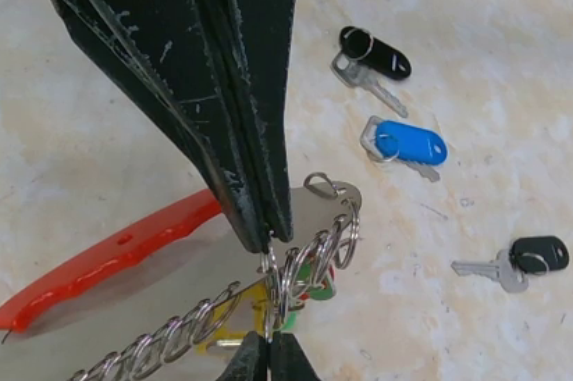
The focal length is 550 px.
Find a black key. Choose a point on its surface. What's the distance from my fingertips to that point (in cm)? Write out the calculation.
Where the fingertips would meet: pixel (274, 345), depth ≈ 14.9 cm
Black key: pixel (360, 45), depth ≈ 30.8 cm
Ahead = object depth − fingertip depth = 30.8 − 14.9 = 15.9 cm
Right of the fingertips ≈ 4.5 cm
Down from the fingertips ≈ -14.9 cm
Straight-line distance = √(ahead² + right² + down²) = √(15.9² + 4.5² + (-14.9)²) = 22.3 cm
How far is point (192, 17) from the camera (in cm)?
9.5
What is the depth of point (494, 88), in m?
0.353
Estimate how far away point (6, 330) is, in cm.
20.0
